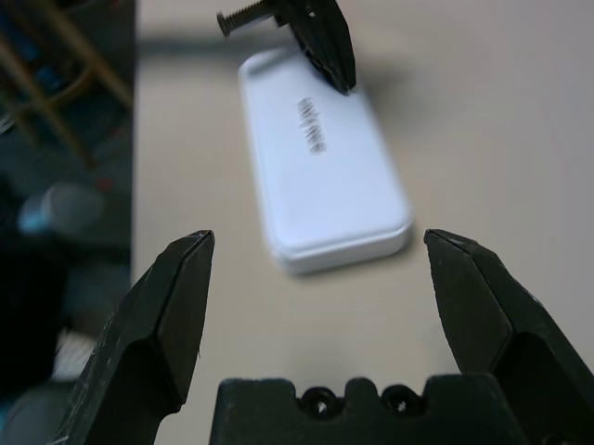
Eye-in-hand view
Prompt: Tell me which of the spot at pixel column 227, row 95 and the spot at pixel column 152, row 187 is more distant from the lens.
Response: The spot at pixel column 227, row 95.

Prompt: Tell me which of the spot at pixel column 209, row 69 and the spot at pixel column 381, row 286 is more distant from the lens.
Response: The spot at pixel column 209, row 69.

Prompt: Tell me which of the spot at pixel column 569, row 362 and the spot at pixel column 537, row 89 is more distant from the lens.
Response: The spot at pixel column 537, row 89.

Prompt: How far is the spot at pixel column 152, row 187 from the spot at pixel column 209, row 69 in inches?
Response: 5.3 inches.

